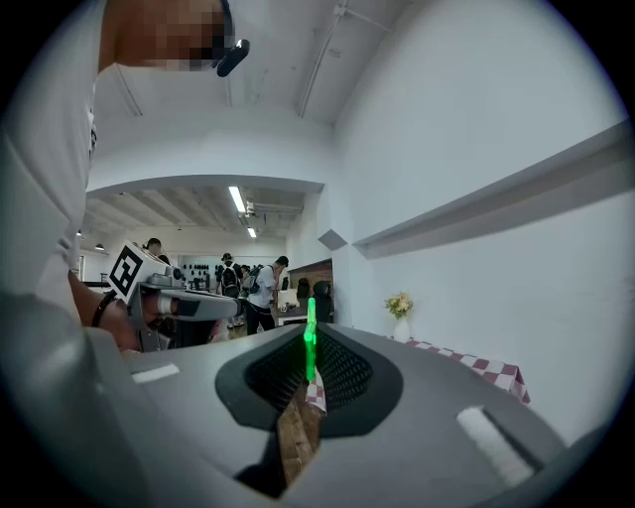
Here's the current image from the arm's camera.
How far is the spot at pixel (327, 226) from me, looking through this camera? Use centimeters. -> 140.1
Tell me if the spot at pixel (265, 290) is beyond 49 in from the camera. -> yes
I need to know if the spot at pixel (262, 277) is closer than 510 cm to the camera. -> yes
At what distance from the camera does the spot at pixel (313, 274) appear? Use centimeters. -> 347.4
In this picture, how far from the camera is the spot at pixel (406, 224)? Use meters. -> 0.822
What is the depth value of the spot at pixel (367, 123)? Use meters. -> 1.001
